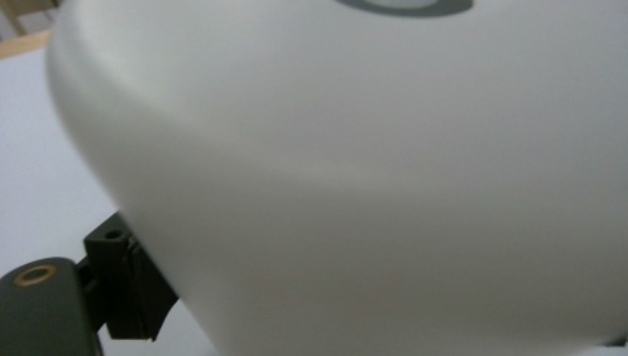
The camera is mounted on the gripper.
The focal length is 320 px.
Order the surface at [33, 60] and the surface at [12, 245] by distance to the camera: which is closest? Answer: The surface at [12, 245].
quick check: the surface at [12, 156] or the surface at [49, 245] closer to cam? Answer: The surface at [49, 245].
nearer the camera? the surface at [2, 104] or the surface at [61, 162] Answer: The surface at [61, 162].
Compute the depth of the surface at [28, 205] in camera coordinates. Roughly is fine. Don't use digits. Answer: Seven inches.
